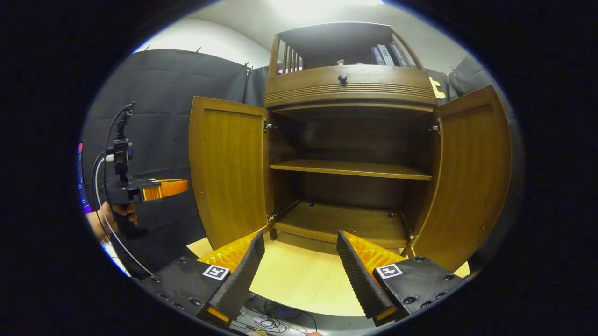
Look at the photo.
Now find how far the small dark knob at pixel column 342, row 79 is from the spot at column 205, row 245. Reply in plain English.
868mm or so.
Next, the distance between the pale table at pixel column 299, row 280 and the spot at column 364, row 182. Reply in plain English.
roughly 645mm
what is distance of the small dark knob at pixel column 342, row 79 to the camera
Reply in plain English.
Somewhere near 347mm.
